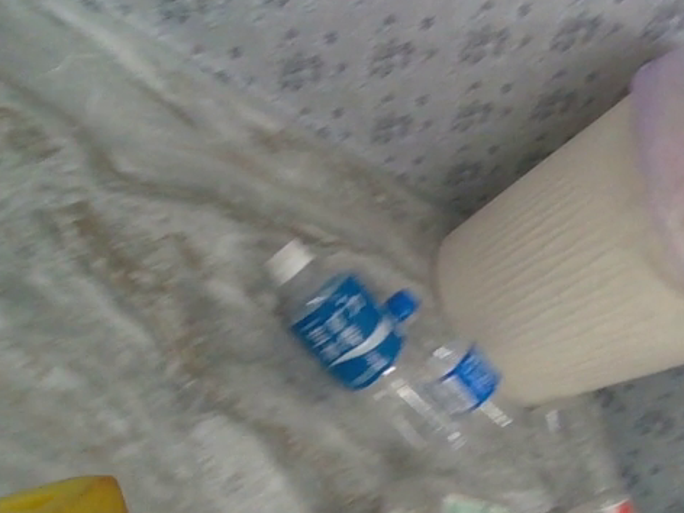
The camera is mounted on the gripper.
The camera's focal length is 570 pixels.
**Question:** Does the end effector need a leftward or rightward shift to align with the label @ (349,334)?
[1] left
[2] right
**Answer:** 1

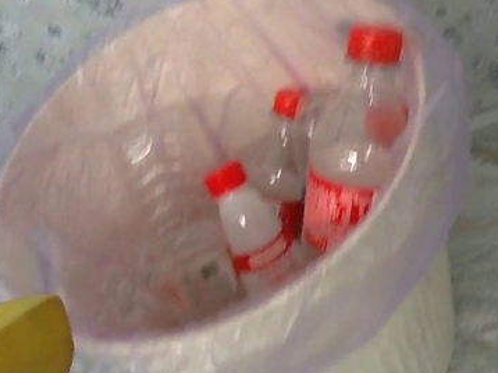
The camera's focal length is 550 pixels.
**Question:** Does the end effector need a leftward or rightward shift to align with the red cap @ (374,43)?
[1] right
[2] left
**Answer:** 1

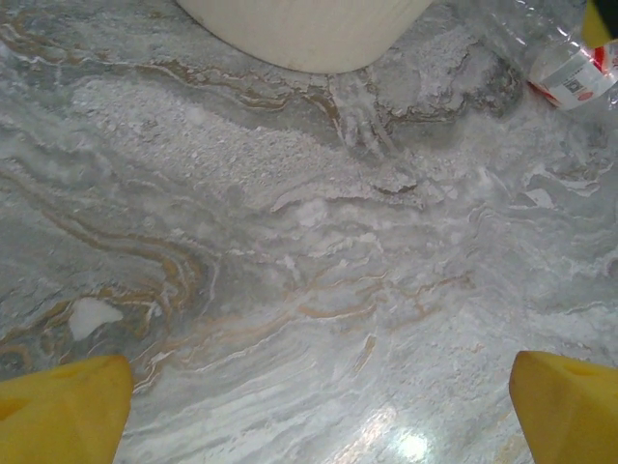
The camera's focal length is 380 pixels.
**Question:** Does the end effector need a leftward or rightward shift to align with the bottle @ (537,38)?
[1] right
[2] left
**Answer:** 1

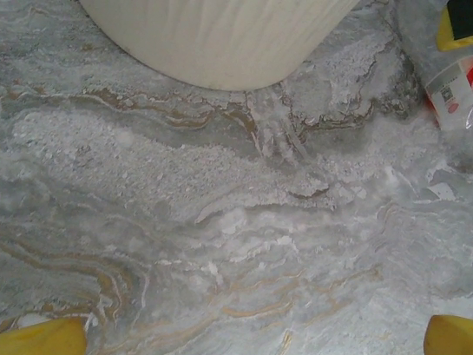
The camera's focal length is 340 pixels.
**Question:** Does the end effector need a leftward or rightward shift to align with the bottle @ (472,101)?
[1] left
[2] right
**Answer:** 2

